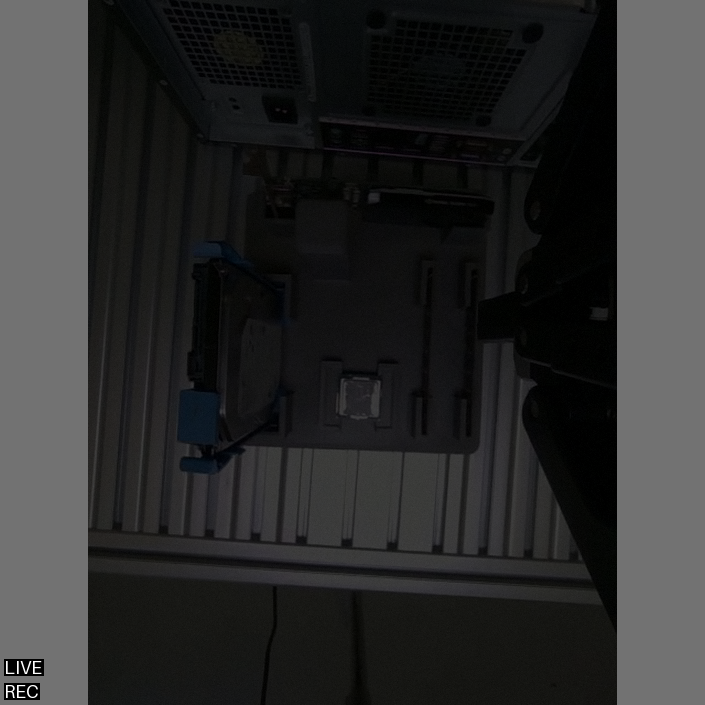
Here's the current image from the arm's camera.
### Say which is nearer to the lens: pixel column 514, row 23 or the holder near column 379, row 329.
Pixel column 514, row 23

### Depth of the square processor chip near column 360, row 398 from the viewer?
14.0 inches

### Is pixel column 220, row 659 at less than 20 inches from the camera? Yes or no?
No

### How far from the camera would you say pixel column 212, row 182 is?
14.8 inches

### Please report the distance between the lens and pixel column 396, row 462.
14.7 inches

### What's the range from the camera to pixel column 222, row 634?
46.4 inches

